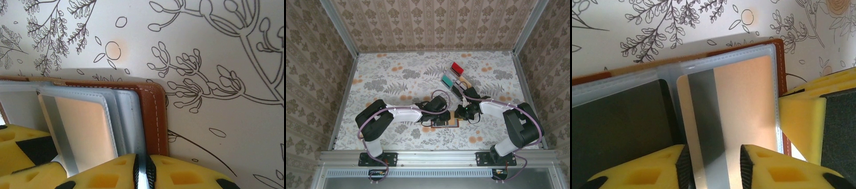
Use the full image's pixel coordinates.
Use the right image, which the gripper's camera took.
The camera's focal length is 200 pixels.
Give the two-axis move, ignoring depth, that centers the gripper on the holder near (612, 121). I need it in inches. Format: JSON Positive means left and up.
=> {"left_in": 1.5, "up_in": 1.0}
